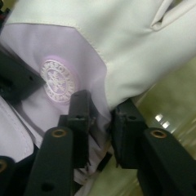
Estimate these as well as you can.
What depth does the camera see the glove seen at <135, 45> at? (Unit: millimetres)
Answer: Roughly 78mm from the viewpoint.
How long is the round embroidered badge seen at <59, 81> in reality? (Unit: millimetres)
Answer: 23mm, roughly.
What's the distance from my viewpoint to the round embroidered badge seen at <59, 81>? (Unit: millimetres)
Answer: 93mm from the camera.
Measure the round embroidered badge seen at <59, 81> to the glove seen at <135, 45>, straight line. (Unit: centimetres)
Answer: I get 4.1cm.
